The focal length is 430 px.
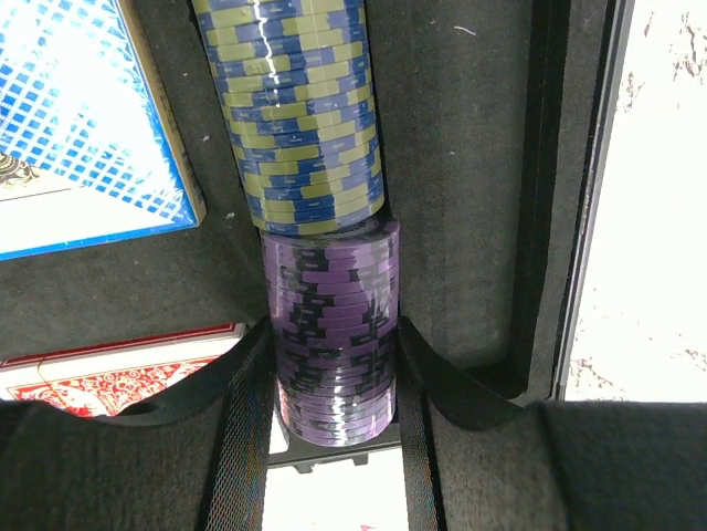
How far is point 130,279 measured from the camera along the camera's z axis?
5.33 inches

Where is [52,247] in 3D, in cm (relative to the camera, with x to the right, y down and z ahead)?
(-8.5, -0.7, 11.9)

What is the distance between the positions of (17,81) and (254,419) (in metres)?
0.094

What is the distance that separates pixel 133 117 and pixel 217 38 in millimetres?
29

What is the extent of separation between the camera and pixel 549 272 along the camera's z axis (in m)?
0.151

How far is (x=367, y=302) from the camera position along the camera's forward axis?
0.384 ft

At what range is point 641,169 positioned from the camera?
19.0 centimetres

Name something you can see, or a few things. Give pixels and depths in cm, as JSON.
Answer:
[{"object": "blue-backed card deck", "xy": [77, 123], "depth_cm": 10.3}, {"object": "red-backed card deck", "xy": [111, 386], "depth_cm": 15.1}]

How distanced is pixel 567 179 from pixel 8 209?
6.23 inches

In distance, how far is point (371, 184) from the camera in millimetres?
115

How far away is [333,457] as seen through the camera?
19.4 centimetres

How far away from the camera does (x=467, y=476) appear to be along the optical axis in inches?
2.20

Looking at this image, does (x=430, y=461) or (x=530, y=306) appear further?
(x=530, y=306)

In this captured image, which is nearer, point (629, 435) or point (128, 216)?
point (629, 435)

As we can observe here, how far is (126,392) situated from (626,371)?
0.270 m

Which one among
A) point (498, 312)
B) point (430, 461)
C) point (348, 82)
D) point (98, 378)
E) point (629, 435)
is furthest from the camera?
point (498, 312)

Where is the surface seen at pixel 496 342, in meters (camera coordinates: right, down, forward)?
(0.063, 0.032, 0.196)

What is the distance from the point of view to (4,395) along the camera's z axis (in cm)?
14.9
